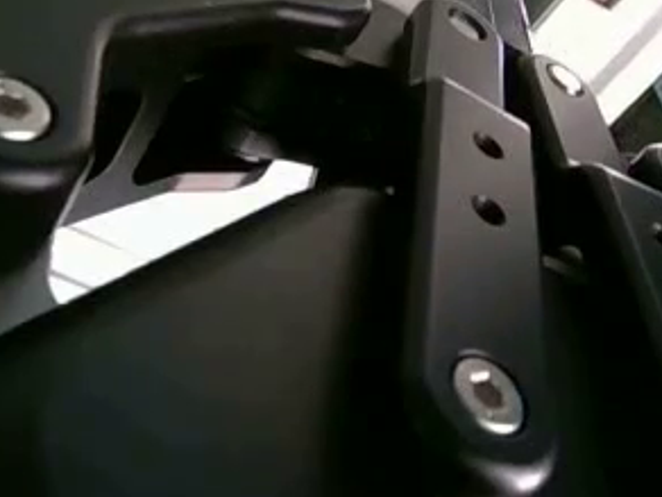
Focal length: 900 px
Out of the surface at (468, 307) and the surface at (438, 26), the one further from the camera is the surface at (438, 26).
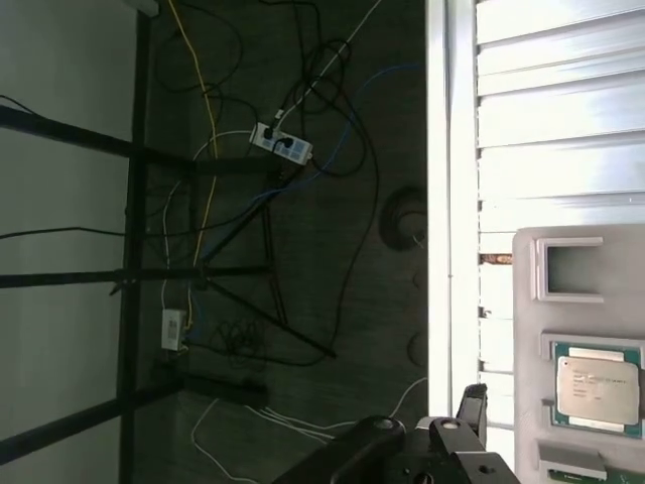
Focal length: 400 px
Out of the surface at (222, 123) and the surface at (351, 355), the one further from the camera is the surface at (222, 123).
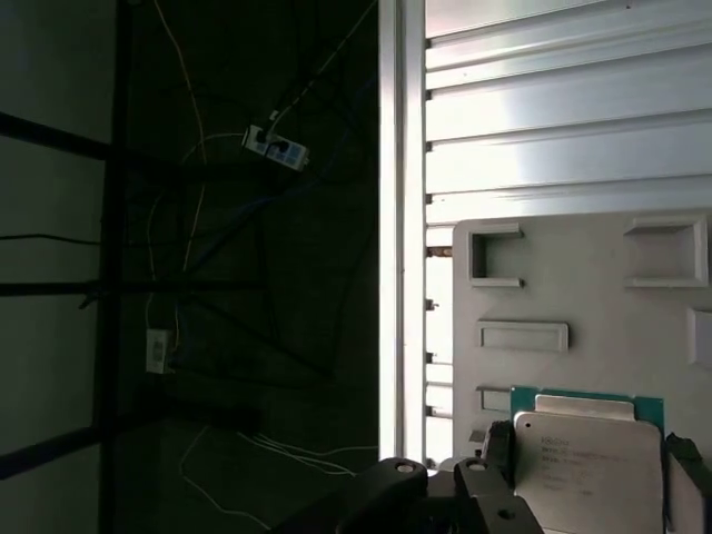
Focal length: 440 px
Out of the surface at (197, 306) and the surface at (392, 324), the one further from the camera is the surface at (197, 306).
